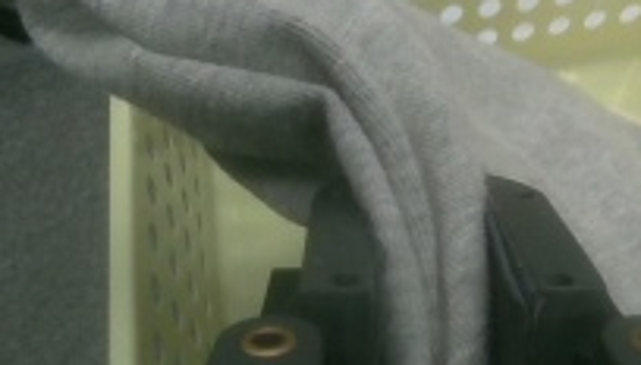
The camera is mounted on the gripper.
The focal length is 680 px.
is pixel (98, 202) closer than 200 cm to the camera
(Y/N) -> Y
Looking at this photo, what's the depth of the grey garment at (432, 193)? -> It's about 9.5 cm away.
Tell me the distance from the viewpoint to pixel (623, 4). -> Depth: 26.4 cm.
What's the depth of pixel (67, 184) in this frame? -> It's roughly 108.7 cm from the lens.
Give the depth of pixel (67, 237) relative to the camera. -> Close to 104.0 cm.
